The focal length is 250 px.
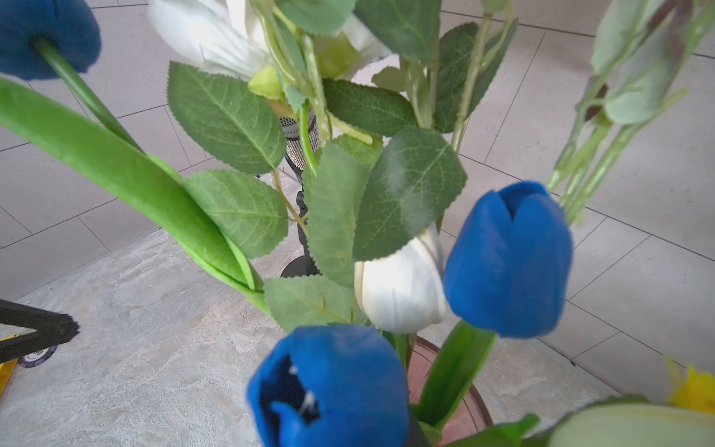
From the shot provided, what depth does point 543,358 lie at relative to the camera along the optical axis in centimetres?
36.4

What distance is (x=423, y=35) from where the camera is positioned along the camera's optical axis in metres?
0.08

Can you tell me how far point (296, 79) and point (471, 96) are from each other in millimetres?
72

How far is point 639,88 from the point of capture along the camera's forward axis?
0.07m

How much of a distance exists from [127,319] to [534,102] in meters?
0.60

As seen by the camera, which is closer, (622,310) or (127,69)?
(622,310)

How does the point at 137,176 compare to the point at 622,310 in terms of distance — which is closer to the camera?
the point at 137,176

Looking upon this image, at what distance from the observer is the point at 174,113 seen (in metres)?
0.10

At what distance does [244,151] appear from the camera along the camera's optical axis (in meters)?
0.11

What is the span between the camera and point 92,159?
8.7 cm

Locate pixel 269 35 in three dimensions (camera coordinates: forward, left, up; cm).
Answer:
(8.3, 2.6, 6.1)

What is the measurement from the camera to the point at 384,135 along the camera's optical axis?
0.377 feet

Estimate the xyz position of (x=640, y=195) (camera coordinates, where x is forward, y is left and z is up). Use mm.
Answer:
(238, -279, 34)

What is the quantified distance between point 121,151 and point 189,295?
39.3cm

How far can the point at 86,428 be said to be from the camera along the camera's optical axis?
0.977 feet

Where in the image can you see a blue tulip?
[332, 387]

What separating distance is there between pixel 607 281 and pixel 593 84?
1.047 ft

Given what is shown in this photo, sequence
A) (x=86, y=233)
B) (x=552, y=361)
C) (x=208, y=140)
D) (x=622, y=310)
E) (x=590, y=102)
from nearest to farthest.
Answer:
(x=590, y=102)
(x=208, y=140)
(x=622, y=310)
(x=552, y=361)
(x=86, y=233)
